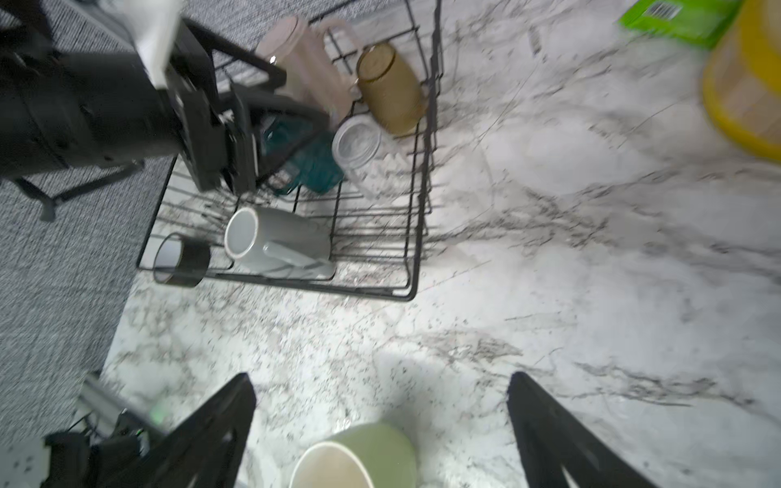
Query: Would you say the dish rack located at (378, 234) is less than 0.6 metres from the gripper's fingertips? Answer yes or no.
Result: yes
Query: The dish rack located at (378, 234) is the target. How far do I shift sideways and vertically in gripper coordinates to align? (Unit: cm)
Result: left 0.6, down 7.2
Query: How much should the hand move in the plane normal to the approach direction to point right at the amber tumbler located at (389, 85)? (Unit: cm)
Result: right 0.7, up 9.3
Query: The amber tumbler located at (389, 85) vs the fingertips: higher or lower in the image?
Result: higher
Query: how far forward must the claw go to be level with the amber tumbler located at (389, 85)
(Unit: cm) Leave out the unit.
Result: 28.3
